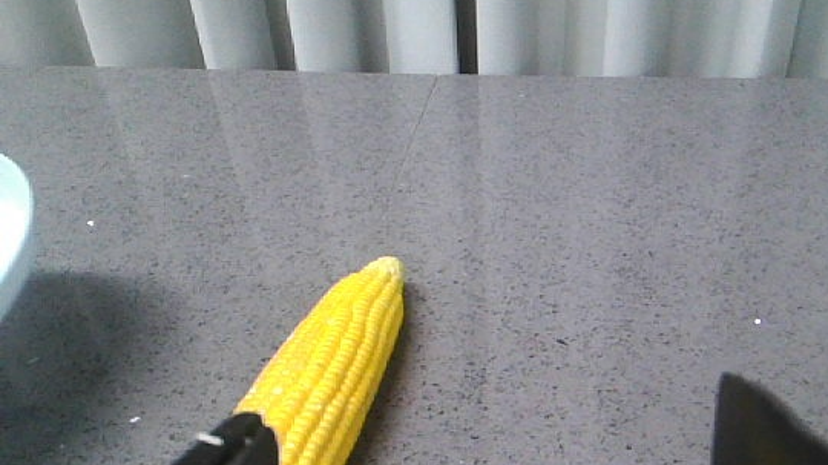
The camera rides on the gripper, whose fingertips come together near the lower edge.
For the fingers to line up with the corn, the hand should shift 75 mm left.
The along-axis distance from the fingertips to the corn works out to 175 mm.
